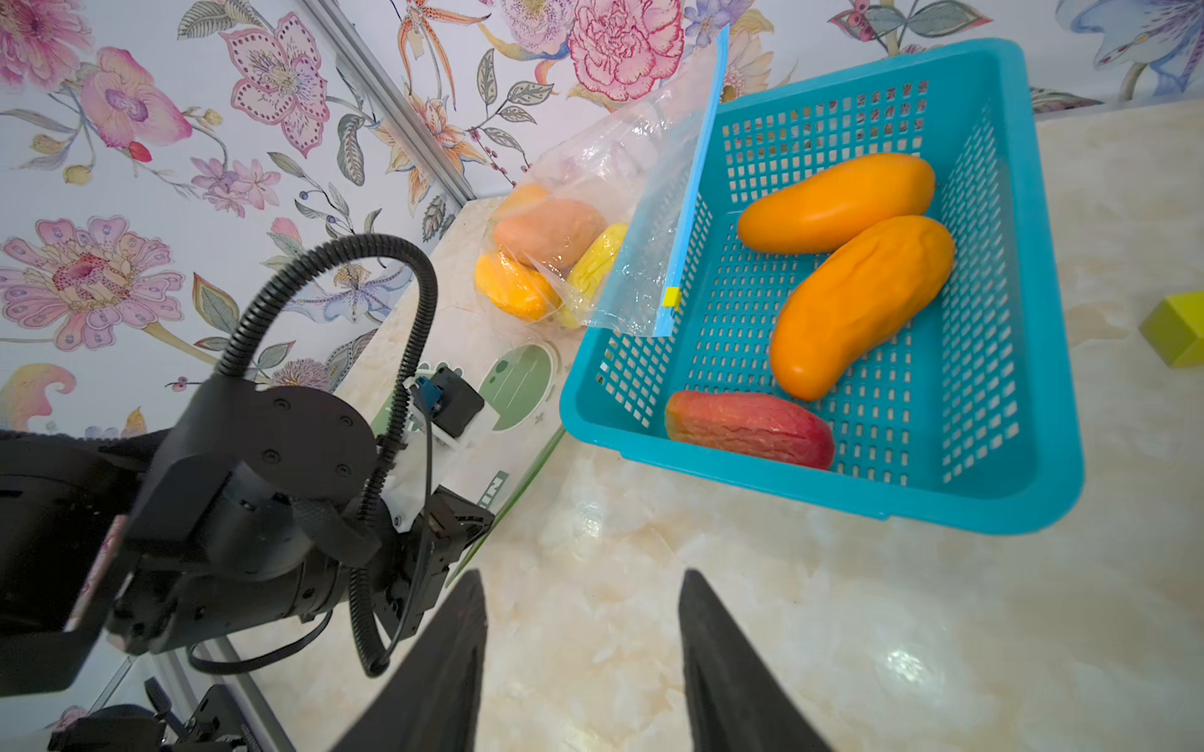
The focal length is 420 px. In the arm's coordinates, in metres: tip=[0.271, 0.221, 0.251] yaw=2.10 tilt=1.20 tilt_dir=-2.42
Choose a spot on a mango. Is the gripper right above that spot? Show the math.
Mango: at (762, 427)
Spot straight below the gripper: (760, 689)
Error right in the image ≈ 0.043 m
Error up in the image ≈ 0.133 m
Image right, in the arm's axes = (cos(yaw), sin(yaw)) = (cos(2.10), sin(2.10)) = (-0.505, 0.863)
Image up, in the arm's axes = (-sin(yaw), cos(yaw)) = (-0.863, -0.505)
Move = error right × image right + error up × image up = 0.043 × (-0.505, 0.863) + 0.133 × (-0.863, -0.505) = (-0.136, -0.030) m
Goal = tip + move = (0.271, 0.221) + (-0.136, -0.030) = (0.135, 0.191) m
Distance to move = √((-0.136)² + (-0.030)²) = 0.139 m
Lined up (within 0.02 m)? 0.139 ≥ 0.02, so no
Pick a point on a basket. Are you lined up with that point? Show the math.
Basket: at (950, 418)
Spot straight below the gripper: (760, 689)
Error right in the image ≈ 0.153 m
Error up in the image ≈ 0.126 m
Image right, in the arm's axes = (cos(yaw), sin(yaw)) = (cos(2.10), sin(2.10)) = (-0.505, 0.863)
Image up, in the arm's axes = (-sin(yaw), cos(yaw)) = (-0.863, -0.505)
Move = error right × image right + error up × image up = 0.153 × (-0.505, 0.863) + 0.126 × (-0.863, -0.505) = (-0.186, 0.068) m
Goal = tip + move = (0.271, 0.221) + (-0.186, 0.068) = (0.085, 0.289) m
Distance to move = √((-0.186)² + 0.068²) = 0.198 m
Lined up (within 0.02 m)? 0.198 ≥ 0.02, so no
